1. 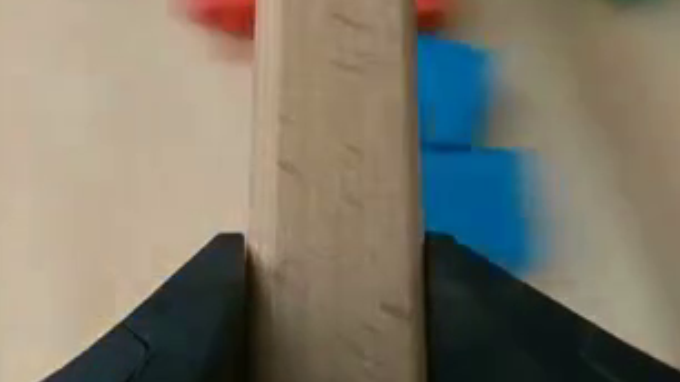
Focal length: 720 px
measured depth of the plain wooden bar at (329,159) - 4.1 inches
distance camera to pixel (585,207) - 7.8 inches
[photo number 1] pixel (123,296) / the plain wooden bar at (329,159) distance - 5.0 inches
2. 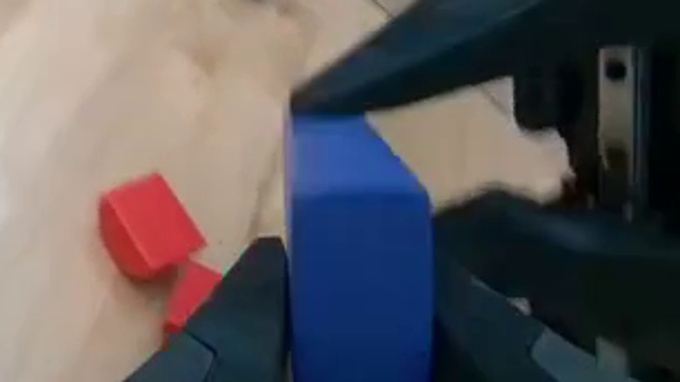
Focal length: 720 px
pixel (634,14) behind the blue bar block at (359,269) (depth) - 2.2 inches
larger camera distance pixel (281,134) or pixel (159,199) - Pixel (281,134)
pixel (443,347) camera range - 3.0 inches
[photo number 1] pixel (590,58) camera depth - 8.3 inches
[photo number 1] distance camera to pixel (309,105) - 4.1 inches
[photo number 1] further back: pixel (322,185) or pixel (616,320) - Pixel (616,320)
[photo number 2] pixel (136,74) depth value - 13.3 inches
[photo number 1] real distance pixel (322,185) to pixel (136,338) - 1.5 inches
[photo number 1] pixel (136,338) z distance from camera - 2.9 inches
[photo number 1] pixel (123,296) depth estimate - 8.2 inches
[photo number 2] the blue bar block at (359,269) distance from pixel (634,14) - 3.5 inches
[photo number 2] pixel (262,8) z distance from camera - 16.6 inches
